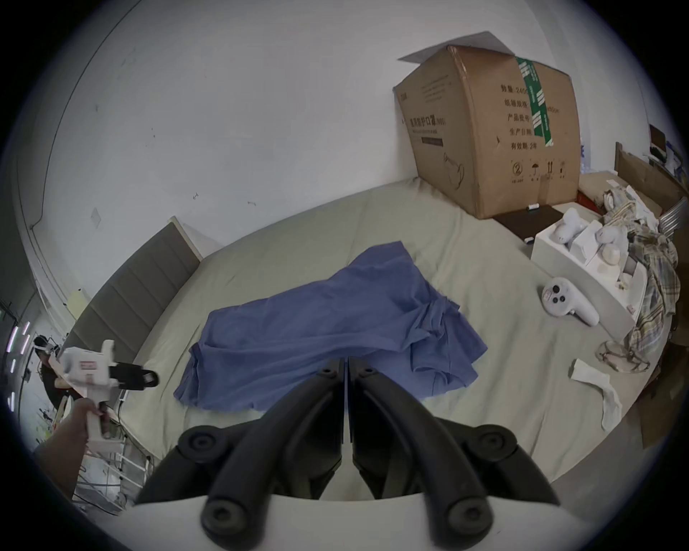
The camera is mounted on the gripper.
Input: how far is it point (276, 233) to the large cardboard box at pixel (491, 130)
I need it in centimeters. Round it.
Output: Close to 94 centimeters.
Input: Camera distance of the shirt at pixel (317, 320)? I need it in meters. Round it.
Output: That's 0.40 meters.
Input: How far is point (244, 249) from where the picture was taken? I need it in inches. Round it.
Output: I'd say 37 inches.
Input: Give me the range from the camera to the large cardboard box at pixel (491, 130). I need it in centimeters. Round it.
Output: Maybe 34 centimeters.
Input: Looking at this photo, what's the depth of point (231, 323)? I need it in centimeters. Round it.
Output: Close to 50 centimeters.
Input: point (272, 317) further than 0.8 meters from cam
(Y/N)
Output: N
